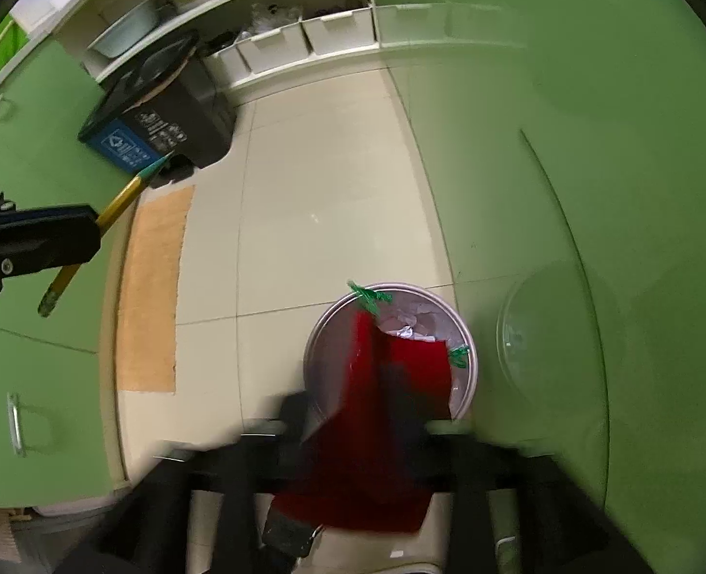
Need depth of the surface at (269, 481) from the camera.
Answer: I'd say 64 mm.
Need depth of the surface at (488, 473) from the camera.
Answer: I'd say 60 mm.
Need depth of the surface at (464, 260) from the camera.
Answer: I'd say 394 mm.
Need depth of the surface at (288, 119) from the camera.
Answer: I'd say 780 mm.
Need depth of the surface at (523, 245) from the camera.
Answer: I'd say 195 mm.
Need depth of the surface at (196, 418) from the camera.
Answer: I'd say 568 mm.
